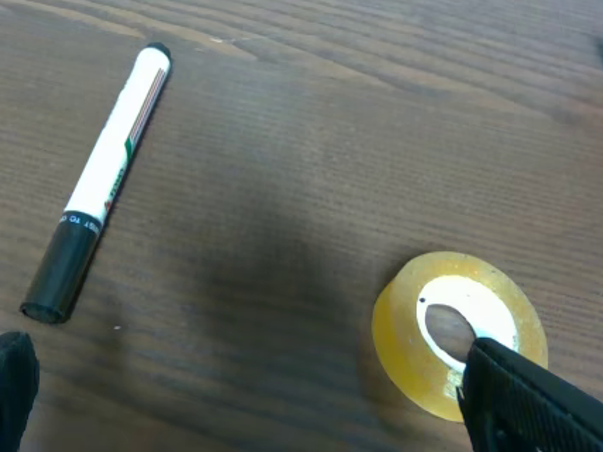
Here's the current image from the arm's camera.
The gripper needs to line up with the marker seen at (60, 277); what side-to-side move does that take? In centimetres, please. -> 6 centimetres to the left or so.
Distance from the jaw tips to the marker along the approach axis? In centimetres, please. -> Around 6 centimetres forward.
